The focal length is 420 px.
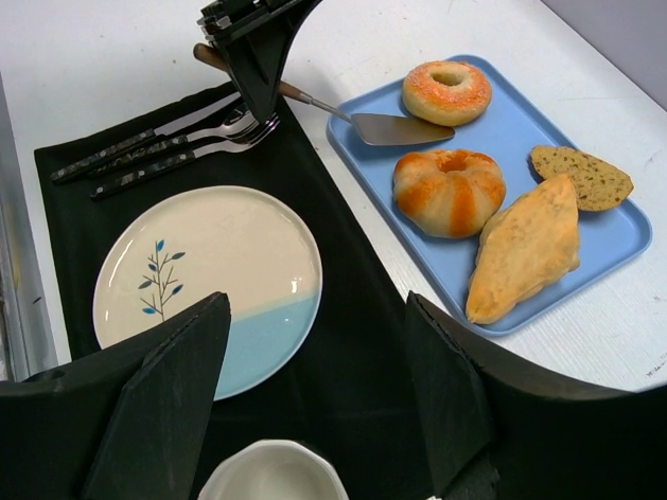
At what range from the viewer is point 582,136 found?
465 millimetres

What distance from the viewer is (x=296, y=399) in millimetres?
335

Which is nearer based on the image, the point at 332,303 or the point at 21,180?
the point at 332,303

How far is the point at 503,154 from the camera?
452mm

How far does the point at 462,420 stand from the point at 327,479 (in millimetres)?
167

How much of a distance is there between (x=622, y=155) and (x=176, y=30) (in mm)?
577

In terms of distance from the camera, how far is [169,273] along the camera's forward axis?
386 mm

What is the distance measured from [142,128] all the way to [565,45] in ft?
1.74

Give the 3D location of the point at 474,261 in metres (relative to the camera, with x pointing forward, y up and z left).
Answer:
(0.396, -0.011, -0.135)

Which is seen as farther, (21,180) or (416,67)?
(416,67)

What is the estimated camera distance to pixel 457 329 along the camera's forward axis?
107 millimetres

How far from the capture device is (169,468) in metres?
0.10

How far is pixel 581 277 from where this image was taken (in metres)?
0.39

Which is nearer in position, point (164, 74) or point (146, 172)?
point (146, 172)

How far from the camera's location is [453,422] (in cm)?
9.3

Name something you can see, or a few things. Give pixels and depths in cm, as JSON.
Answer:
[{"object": "blue tray", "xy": [514, 124], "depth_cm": 47.0}, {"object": "spatula", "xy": [392, 129], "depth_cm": 45.3}]

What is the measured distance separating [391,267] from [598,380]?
20.1 cm

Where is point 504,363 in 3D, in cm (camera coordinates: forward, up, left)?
(8.5, -2.4, -3.5)
